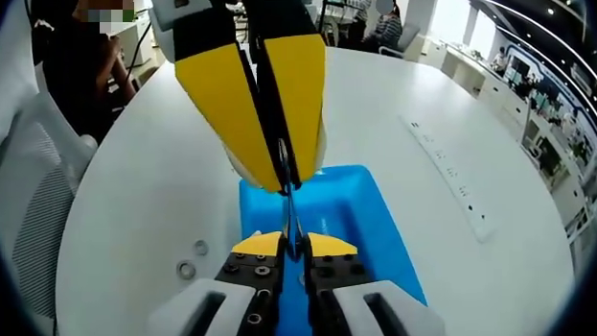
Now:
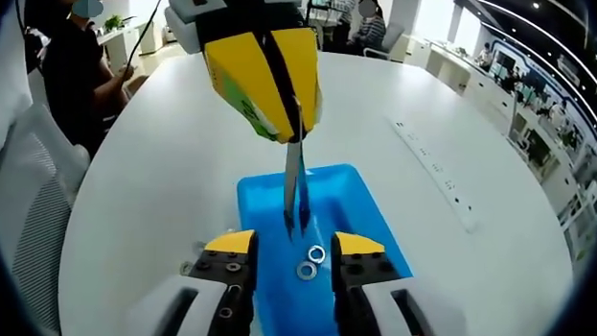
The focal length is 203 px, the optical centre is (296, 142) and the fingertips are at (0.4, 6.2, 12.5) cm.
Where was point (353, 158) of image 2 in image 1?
[366, 159]
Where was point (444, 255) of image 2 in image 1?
[454, 265]
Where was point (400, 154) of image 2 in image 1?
[414, 156]
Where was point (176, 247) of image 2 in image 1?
[174, 246]
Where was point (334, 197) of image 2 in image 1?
[345, 199]
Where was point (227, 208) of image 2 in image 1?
[230, 209]
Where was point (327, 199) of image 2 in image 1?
[337, 201]
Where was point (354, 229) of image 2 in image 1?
[363, 235]
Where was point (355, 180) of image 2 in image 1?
[368, 182]
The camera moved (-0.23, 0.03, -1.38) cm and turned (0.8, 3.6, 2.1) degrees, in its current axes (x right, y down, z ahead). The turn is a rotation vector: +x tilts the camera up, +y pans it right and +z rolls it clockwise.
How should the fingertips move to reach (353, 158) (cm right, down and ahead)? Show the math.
Match in image 1: (366, 159)
Lens distortion: small
Without the rotation = (366, 159) rotated by (-0.8, -3.6, -2.1) degrees = (353, 159)
Parallax in y = 159 - 158 = 1 px, too small to triangulate
Depth ~ 29.2 cm
Right of the camera ~ 8.4 cm
Down from the camera ~ 2.4 cm
From the fingertips = (right, down, depth) - fingertips = (8.4, 2.4, 29.2) - (0.4, 6.2, 12.5) = (8.0, -3.8, 16.7) cm
Would closing now pinch that exact spot? no
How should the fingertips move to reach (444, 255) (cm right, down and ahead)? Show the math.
Match in image 1: (454, 265)
Lens distortion: too large to triangulate
Depth ~ 17.3 cm
Right of the camera ~ 18.5 cm
Down from the camera ~ 14.2 cm
From the fingertips = (right, down, depth) - fingertips = (18.5, 14.2, 17.3) - (0.4, 6.2, 12.5) = (18.1, 8.0, 4.8) cm
Would closing now pinch that exact spot? no
